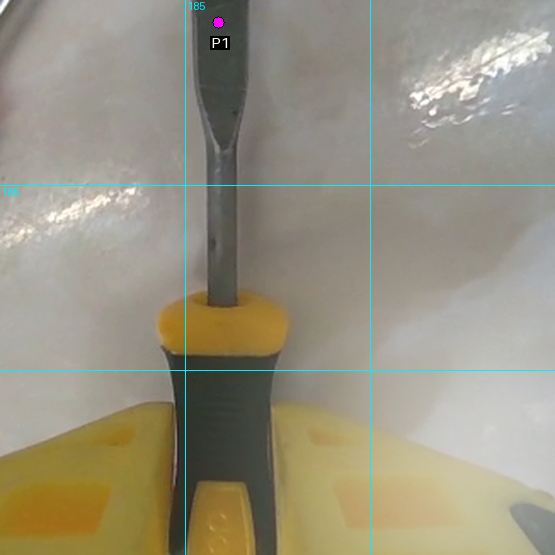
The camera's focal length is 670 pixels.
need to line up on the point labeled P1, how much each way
0.0 in left, 2.1 in up
